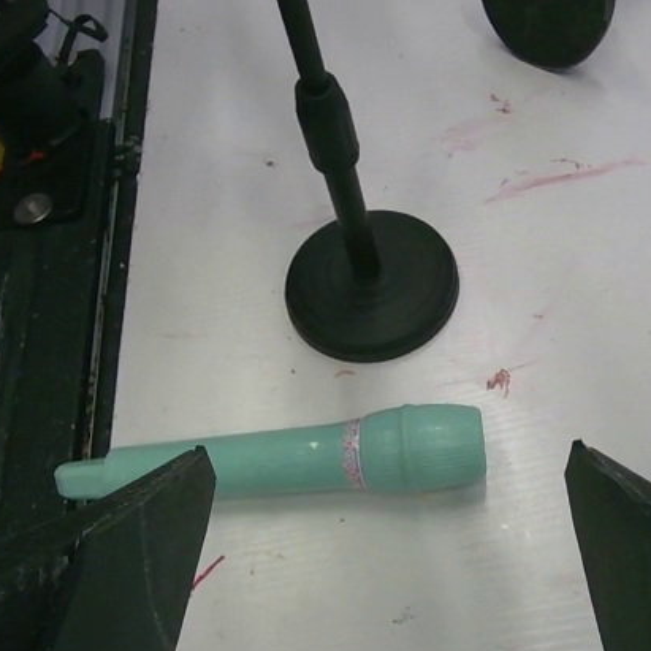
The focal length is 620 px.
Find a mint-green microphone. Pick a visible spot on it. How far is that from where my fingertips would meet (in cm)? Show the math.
Where the fingertips would meet: pixel (389, 464), depth: about 14.9 cm
Mint-green microphone: pixel (412, 449), depth: about 30.0 cm
Forward = object depth - fingertip depth = 30.0 - 14.9 = 15.1 cm
Right of the fingertips: about 0.5 cm
Down from the fingertips: about 1.3 cm
Distance = sqrt(forward^2 + right^2 + down^2) = sqrt(15.1^2 + 0.5^2 + 1.3^2) = 15.2 cm
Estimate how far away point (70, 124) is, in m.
0.484
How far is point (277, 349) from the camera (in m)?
0.385
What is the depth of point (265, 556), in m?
0.325
